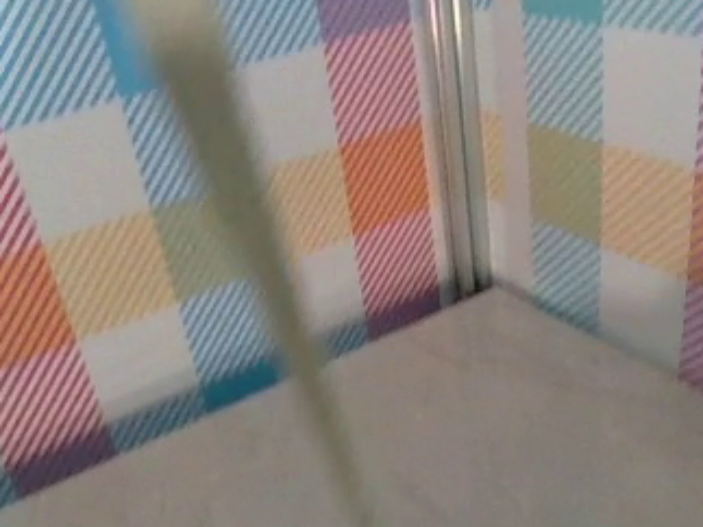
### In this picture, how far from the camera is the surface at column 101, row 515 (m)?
0.60 meters

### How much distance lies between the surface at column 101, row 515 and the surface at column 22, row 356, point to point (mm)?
149 millimeters

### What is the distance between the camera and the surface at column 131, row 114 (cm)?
66 centimeters

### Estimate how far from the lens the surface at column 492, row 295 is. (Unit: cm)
81 centimeters

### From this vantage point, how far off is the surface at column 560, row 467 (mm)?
578 millimeters

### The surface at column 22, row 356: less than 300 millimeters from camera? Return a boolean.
False

